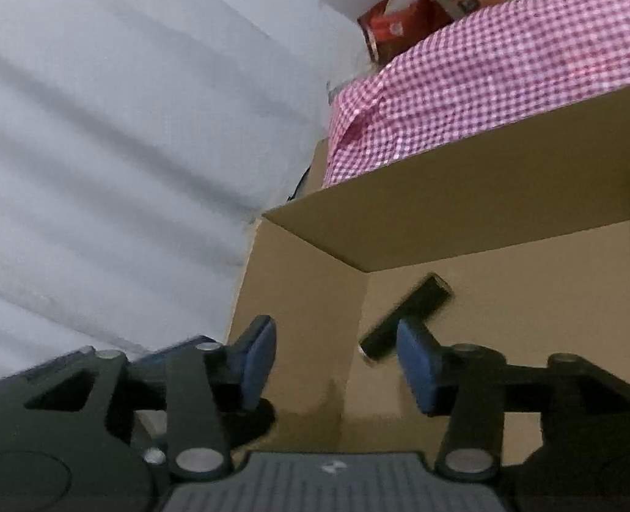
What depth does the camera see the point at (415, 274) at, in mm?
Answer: 352 millimetres
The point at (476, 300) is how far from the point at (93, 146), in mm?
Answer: 1058 millimetres
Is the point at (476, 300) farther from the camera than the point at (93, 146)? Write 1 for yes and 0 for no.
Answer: 0
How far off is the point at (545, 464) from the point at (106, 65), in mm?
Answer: 1271 millimetres
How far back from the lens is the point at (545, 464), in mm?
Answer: 54 millimetres
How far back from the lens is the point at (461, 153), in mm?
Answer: 225 millimetres
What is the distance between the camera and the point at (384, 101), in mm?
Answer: 433 millimetres
